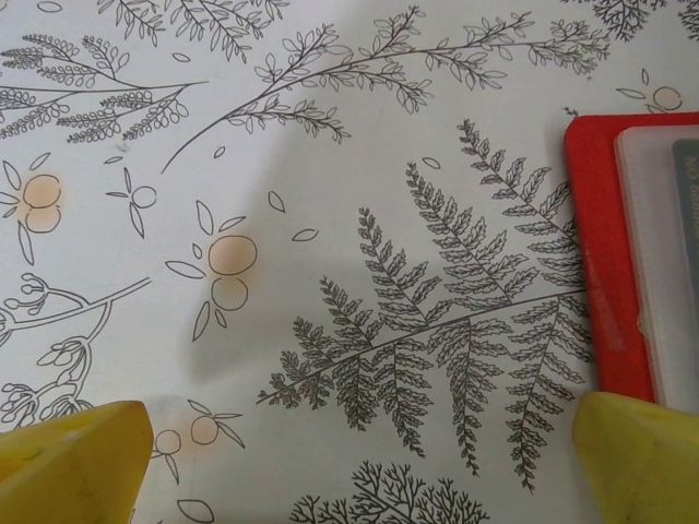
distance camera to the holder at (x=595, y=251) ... 10 centimetres
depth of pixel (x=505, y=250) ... 11 centimetres
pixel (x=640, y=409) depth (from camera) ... 8 centimetres
